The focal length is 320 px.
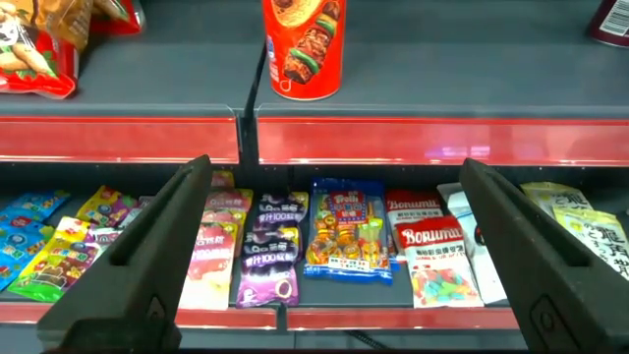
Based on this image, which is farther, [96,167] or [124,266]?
[96,167]

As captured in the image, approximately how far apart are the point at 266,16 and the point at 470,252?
0.561 m

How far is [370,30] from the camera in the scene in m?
0.394

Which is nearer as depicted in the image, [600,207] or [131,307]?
[131,307]

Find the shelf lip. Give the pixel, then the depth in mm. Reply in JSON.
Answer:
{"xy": [393, 138], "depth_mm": 272}

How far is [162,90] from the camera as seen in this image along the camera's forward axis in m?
0.298

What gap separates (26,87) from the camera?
0.955 feet

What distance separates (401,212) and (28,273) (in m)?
0.754

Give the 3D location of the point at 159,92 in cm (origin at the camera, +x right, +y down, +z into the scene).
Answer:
(-14.3, -8.3, 29.5)

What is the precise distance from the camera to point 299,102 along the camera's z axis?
28.0 centimetres

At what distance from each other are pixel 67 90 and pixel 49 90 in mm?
16

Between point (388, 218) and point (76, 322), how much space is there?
0.644m

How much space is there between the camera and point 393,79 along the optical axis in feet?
1.017

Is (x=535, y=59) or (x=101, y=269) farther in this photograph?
(x=535, y=59)

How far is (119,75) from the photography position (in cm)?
32.1

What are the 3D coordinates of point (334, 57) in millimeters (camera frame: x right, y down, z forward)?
(16, -104, 266)

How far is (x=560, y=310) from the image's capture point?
0.247 ft

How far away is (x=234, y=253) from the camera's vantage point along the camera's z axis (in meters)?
0.628

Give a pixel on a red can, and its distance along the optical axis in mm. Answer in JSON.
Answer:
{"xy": [303, 44], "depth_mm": 250}
